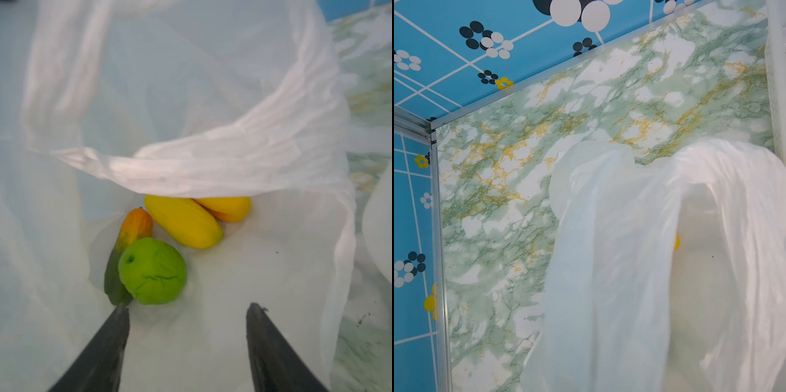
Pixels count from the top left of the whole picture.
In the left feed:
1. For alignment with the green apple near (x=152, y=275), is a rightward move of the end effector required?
No
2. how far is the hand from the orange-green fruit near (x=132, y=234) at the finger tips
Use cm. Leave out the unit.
22.3
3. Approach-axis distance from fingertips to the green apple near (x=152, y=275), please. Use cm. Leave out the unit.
11.9
